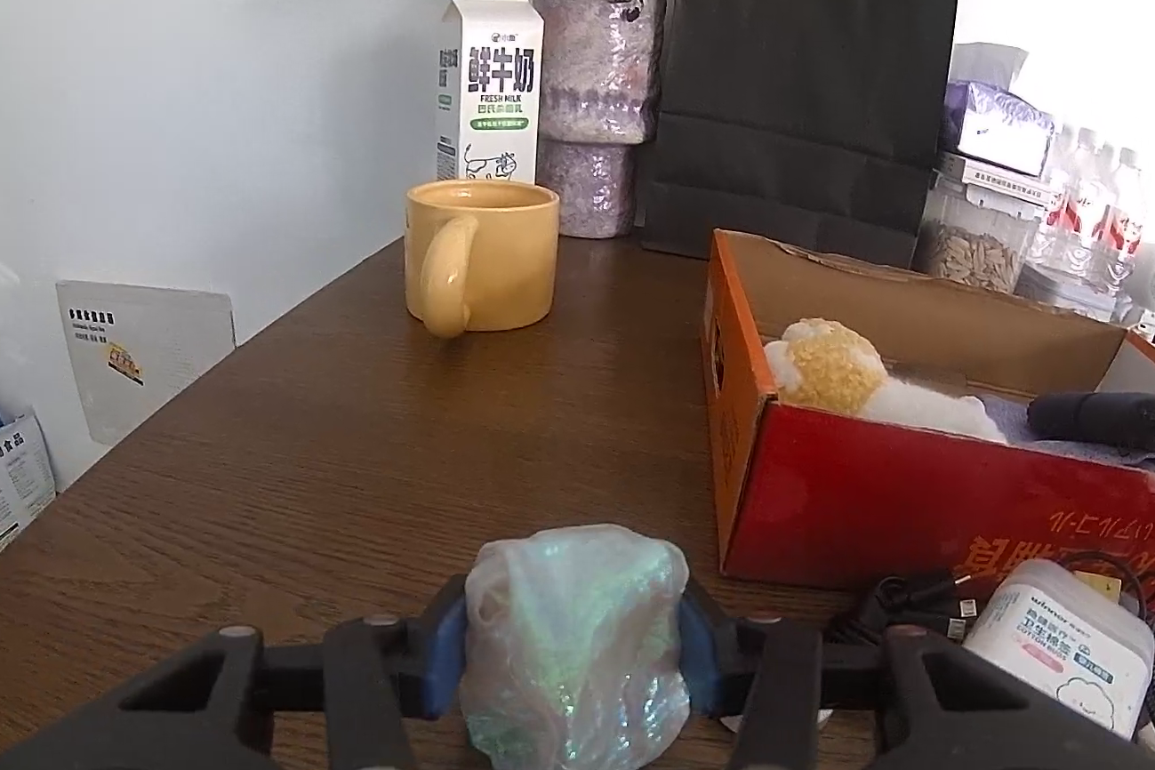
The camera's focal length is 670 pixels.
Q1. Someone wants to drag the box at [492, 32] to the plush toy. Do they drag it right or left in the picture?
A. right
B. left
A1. A.

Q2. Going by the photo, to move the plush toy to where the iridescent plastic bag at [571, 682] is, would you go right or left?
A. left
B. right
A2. A.

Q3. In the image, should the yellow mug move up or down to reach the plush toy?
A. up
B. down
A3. B.

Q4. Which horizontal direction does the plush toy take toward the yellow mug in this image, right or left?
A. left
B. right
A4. A.

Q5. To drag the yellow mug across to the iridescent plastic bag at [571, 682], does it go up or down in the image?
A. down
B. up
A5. A.

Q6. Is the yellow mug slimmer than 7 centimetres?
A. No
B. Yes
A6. A.

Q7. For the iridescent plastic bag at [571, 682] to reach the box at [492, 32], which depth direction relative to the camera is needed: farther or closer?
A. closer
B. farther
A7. B.

